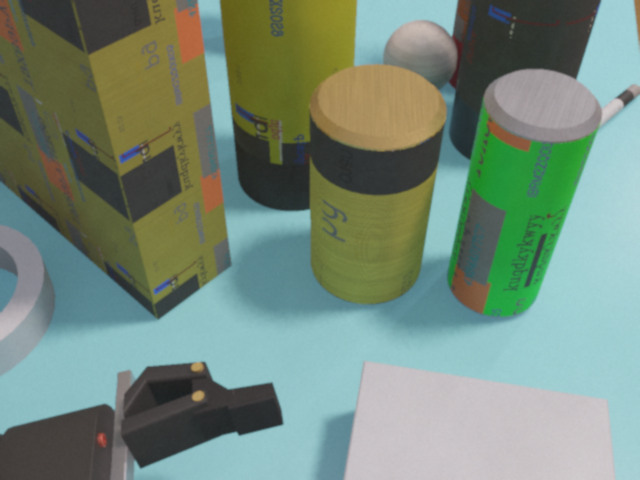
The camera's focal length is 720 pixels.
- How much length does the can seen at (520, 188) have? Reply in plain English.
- Maybe 13.7cm.
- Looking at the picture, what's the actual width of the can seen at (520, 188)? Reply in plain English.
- Probably around 5.2cm.
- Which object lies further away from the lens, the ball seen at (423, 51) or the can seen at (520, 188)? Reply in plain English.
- The ball is farther.
